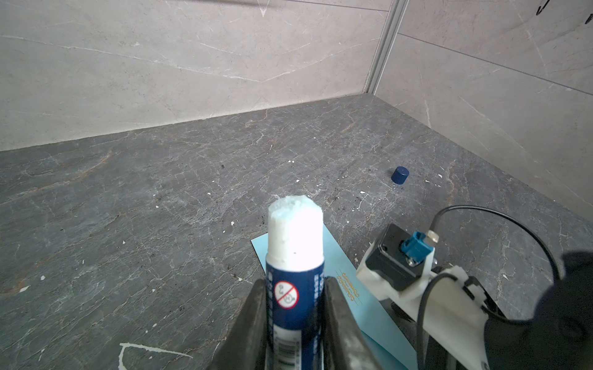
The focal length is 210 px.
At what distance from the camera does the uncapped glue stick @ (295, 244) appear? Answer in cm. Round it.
8 cm
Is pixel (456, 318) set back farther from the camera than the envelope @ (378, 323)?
no
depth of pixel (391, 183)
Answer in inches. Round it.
16 in
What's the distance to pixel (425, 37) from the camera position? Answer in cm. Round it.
62 cm
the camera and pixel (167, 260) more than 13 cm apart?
yes
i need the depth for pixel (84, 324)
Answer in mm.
204 mm
